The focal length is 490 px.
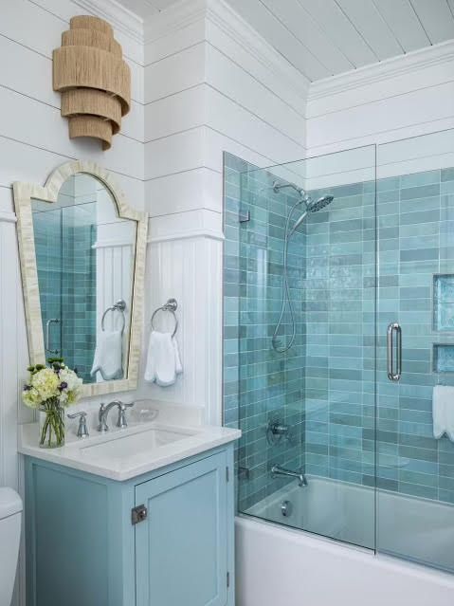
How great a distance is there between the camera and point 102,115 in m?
2.06

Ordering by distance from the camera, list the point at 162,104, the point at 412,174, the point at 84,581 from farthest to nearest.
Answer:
the point at 162,104
the point at 412,174
the point at 84,581

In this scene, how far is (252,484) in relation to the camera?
238 cm

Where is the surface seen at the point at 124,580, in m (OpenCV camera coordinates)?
(-0.33, 0.89, 1.59)

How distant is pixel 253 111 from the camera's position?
2.60m

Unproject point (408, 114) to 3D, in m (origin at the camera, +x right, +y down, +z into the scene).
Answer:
(1.02, -1.06, 2.77)

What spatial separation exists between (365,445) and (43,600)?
1.42m

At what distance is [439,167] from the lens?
201 cm

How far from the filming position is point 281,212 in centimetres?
241

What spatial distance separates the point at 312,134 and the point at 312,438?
1.87 meters

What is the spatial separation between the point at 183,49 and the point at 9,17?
0.78m

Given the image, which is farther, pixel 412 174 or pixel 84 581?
pixel 412 174

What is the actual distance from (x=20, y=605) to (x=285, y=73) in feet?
9.42

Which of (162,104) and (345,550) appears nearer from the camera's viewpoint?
(345,550)

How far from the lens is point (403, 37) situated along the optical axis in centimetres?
256

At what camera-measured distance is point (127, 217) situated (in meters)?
2.33

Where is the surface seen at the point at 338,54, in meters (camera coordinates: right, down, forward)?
(0.62, -1.37, 2.72)

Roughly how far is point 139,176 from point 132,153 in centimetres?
12

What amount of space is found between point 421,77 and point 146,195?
1654 millimetres

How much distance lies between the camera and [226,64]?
240cm

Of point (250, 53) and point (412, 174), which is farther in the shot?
point (250, 53)

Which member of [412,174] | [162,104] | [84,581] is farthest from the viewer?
[162,104]

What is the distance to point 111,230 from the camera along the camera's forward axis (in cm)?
227
